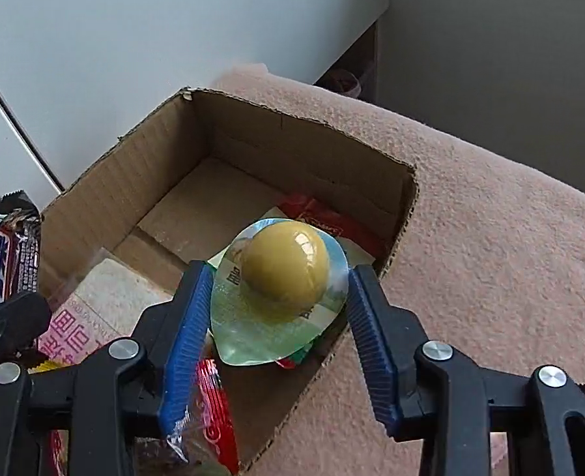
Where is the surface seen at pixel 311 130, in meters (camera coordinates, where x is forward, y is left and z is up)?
(0.215, -0.011, 0.059)

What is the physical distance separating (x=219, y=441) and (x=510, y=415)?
12.3 cm

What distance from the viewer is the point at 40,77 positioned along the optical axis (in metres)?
0.208

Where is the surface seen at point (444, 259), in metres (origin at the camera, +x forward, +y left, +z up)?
(0.230, -0.091, -0.015)

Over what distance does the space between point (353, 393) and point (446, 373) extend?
132 millimetres

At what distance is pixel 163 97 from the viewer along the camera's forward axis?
31.5 cm

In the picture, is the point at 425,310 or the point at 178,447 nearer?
the point at 178,447

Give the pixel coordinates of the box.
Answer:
(397,208)

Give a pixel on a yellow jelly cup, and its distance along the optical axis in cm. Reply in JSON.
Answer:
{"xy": [284, 274], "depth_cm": 10.5}

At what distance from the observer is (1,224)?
0.138 metres

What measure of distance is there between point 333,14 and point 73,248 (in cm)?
44.9

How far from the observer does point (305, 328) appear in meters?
0.113

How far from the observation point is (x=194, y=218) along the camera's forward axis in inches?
10.16

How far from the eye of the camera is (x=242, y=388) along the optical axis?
19.9 centimetres

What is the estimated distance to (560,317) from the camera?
7.82 inches

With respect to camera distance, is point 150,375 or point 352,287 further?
point 352,287

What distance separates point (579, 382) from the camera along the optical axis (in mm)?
177

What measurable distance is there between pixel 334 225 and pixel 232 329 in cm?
12.9

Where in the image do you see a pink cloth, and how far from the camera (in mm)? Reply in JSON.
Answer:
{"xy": [566, 281], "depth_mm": 209}

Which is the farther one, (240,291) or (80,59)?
(80,59)
